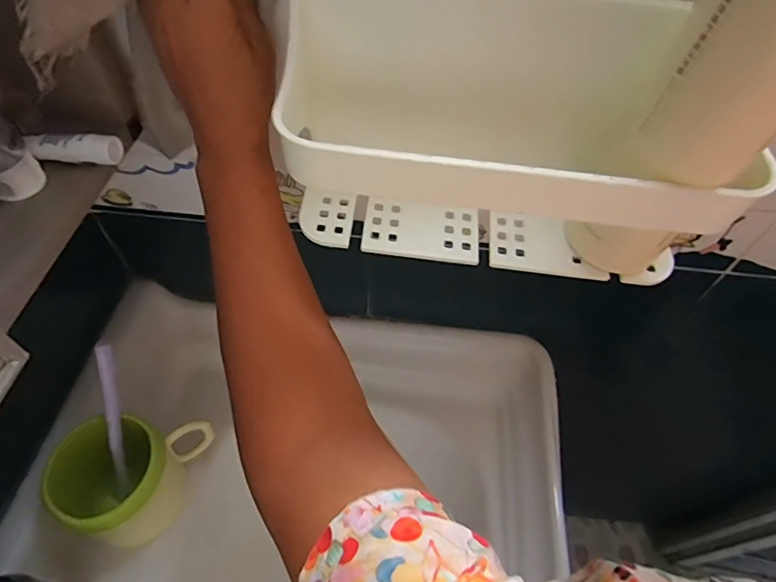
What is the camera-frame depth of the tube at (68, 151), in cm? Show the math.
Opposite edges: (26, 145), (124, 150)
Physical size across the line of sight ≈ 6.1 cm
Size in pixels = √((124 - 26)² + (150 - 145)²) = 98 px
Focal length ≈ 480 px
Depth = focal length × physical size / size in pixels = 480 × 6.1 / 98 = 29.9 cm
